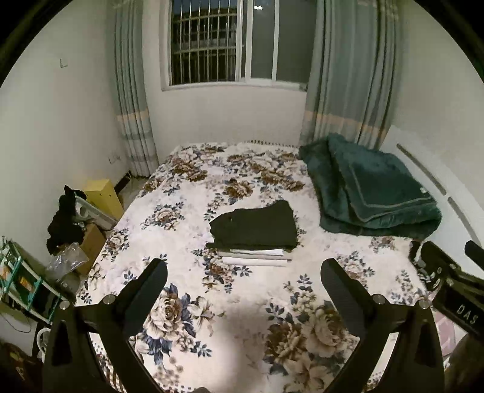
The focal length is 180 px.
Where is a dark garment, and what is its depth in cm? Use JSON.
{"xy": [269, 227], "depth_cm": 66.9}
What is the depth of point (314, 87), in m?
1.284
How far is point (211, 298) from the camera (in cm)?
59.1
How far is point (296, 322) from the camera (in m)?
0.533
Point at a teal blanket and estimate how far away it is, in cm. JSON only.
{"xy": [367, 191], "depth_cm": 75.2}
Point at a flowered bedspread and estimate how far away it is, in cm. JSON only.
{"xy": [224, 329], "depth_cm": 50.6}
